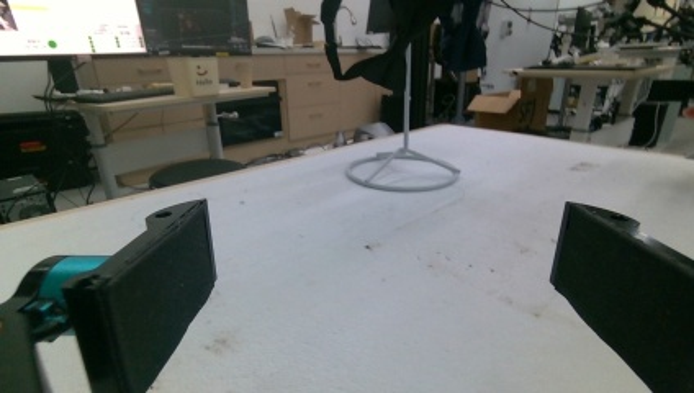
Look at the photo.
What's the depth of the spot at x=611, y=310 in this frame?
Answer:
75 mm
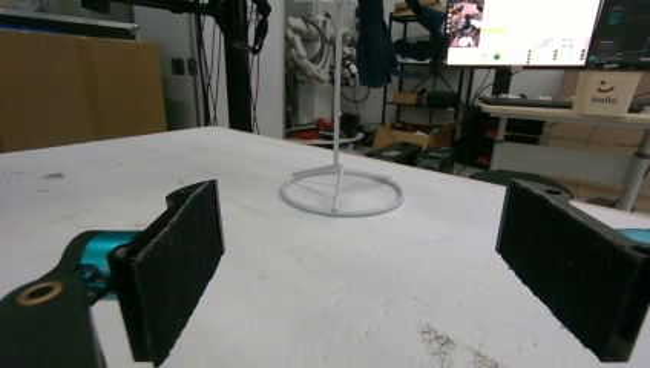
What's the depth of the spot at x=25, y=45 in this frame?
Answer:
1503 mm
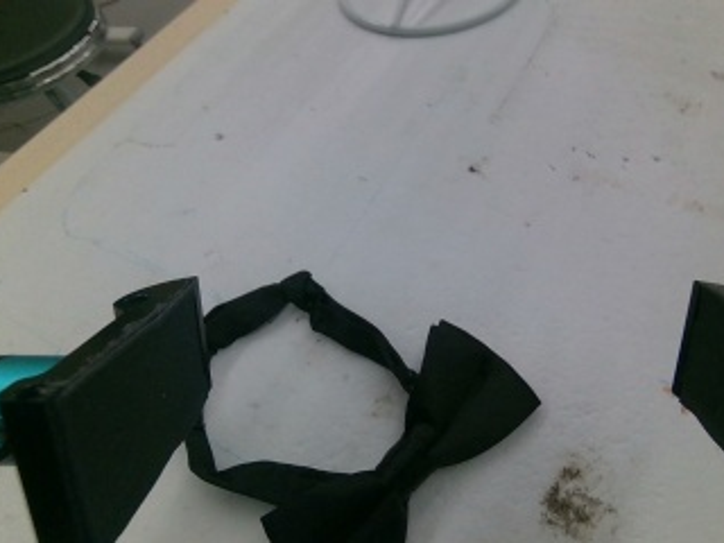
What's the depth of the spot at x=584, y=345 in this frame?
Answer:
188 mm
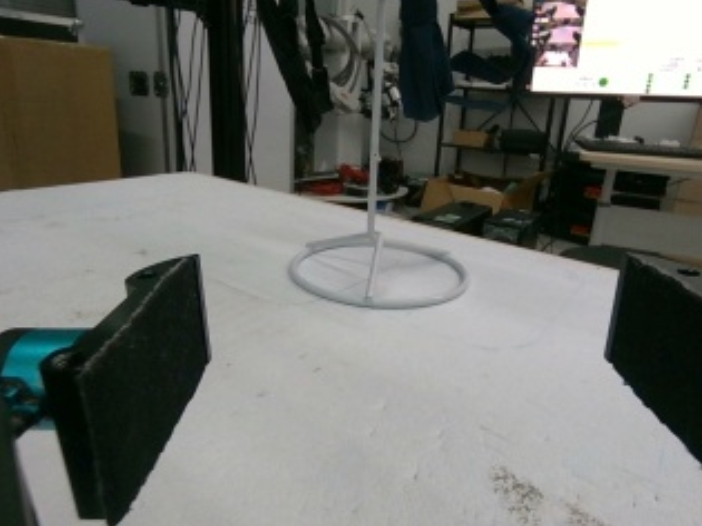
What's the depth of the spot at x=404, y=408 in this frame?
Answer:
218 mm
